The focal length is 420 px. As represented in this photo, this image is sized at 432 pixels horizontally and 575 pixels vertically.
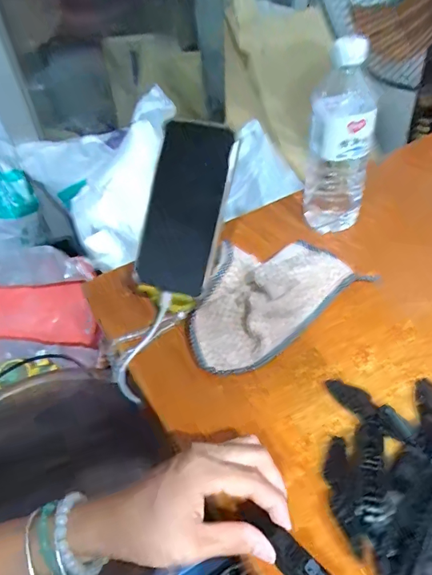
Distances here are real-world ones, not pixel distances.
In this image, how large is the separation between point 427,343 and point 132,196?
2.312 ft

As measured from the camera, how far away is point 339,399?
35.8 cm

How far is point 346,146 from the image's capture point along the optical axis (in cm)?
46.7

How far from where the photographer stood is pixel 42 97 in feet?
4.562

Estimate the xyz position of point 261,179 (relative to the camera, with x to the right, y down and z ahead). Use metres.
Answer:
(0.090, -0.214, 0.824)

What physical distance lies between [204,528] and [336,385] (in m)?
0.169

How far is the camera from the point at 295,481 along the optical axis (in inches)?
12.34

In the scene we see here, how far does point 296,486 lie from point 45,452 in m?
0.484

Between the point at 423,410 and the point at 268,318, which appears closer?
the point at 423,410

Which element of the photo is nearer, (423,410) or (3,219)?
(423,410)

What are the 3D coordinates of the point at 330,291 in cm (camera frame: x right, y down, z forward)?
(12.2, 0.5, 44.6)

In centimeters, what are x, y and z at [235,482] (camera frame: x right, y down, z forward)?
(1.2, 12.4, 26.5)

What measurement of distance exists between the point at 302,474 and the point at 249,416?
63 mm

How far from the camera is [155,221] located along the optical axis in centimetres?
53.7

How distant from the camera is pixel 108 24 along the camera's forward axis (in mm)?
1536

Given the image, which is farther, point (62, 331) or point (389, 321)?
point (62, 331)

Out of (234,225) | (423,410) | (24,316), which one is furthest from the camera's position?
(24,316)

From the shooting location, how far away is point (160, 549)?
25.4cm

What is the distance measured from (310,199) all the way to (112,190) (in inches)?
19.42

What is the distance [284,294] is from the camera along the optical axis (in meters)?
0.415

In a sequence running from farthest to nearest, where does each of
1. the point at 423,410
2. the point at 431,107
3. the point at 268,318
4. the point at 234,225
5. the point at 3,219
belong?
the point at 3,219, the point at 431,107, the point at 234,225, the point at 268,318, the point at 423,410

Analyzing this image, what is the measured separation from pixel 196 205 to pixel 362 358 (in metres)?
0.285

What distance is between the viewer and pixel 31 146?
1014 mm
